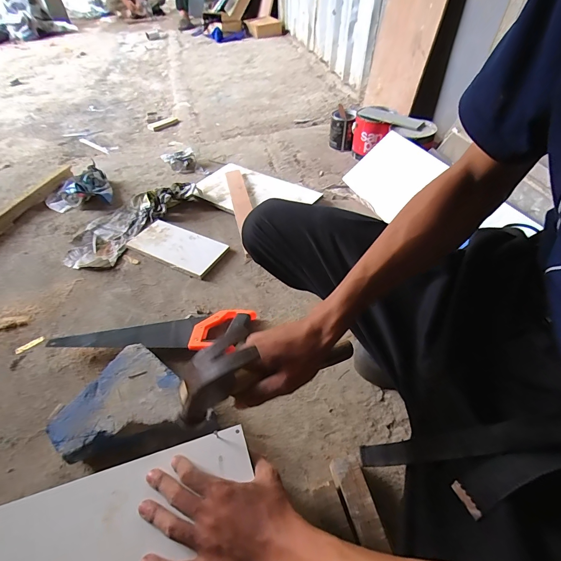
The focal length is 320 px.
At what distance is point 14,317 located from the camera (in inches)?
30.61

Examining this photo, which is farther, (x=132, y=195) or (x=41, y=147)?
(x=41, y=147)

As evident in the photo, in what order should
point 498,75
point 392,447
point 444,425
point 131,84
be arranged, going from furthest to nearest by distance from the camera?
point 131,84 → point 392,447 → point 444,425 → point 498,75

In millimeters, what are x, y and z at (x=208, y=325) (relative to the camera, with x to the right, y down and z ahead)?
(-163, 102, 725)

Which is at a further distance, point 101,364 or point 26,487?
point 101,364

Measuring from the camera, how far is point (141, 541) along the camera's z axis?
0.322m

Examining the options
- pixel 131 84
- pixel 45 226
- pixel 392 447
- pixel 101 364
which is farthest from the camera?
pixel 131 84

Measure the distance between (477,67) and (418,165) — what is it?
0.402 metres

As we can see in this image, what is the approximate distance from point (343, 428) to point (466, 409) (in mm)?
312

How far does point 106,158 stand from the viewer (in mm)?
1316

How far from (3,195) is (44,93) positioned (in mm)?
1141

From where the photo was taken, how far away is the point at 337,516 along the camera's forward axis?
470mm

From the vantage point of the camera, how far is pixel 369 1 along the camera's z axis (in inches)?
70.73

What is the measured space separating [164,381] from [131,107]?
1.762 meters

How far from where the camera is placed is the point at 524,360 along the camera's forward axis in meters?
0.335

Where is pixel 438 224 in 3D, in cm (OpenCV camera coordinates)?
(17.2, -6.1, 35.1)

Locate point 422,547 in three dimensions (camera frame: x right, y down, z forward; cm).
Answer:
(13.3, 25.0, 30.1)

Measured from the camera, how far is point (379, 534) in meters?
0.457

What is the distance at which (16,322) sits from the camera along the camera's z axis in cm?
76.6

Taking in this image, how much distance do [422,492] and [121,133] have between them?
1.767 meters

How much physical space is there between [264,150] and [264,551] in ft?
4.327

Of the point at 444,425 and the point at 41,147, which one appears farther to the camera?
the point at 41,147

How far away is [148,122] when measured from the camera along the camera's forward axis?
5.336 feet
